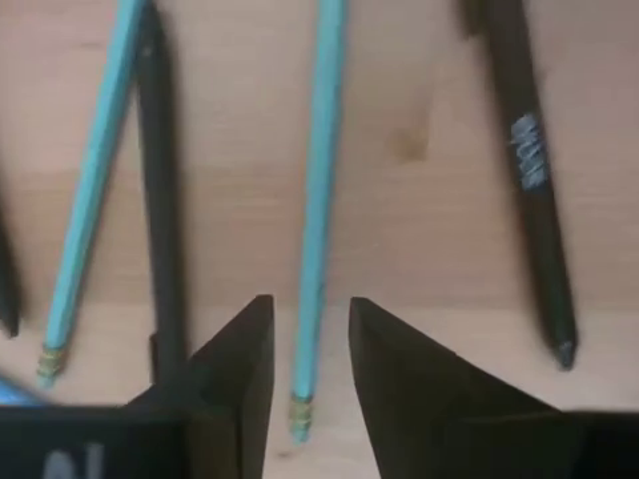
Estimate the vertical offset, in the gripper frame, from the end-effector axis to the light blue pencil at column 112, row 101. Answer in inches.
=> 1.9 up
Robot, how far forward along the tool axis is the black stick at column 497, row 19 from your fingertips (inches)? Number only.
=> 0.8
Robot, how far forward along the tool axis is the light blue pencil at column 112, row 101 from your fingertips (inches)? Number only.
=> 1.4
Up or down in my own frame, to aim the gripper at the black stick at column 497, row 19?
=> up
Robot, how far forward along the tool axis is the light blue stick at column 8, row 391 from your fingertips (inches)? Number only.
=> 1.7
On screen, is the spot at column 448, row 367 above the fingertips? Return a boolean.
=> False
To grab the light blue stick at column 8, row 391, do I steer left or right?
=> left
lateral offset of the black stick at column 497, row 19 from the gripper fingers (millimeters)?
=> 43 right
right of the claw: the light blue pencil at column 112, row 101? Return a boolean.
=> False
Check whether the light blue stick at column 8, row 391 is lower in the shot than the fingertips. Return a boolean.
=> True
